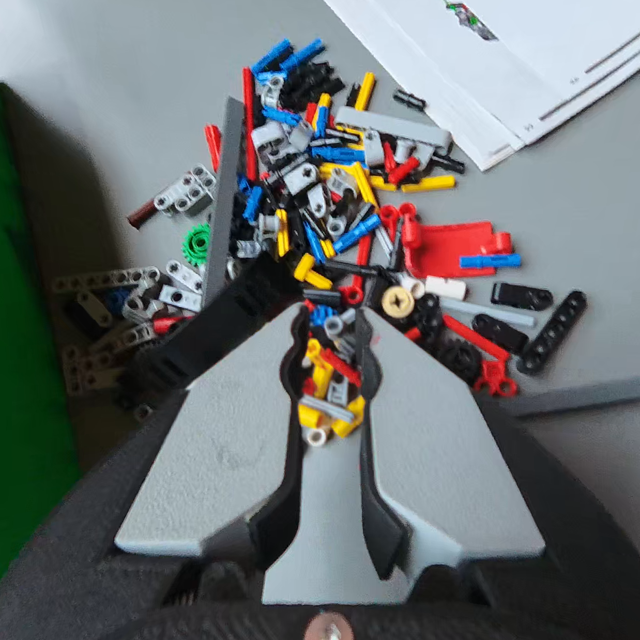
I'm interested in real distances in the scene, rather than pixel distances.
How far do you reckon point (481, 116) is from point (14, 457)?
24.1 cm
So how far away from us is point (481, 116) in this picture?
19.7 cm
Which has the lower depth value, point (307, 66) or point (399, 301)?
point (399, 301)
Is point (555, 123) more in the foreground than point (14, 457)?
no
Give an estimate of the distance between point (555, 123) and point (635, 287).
8.0 cm
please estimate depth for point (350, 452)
17.2 cm
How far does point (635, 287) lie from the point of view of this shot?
16.9 cm
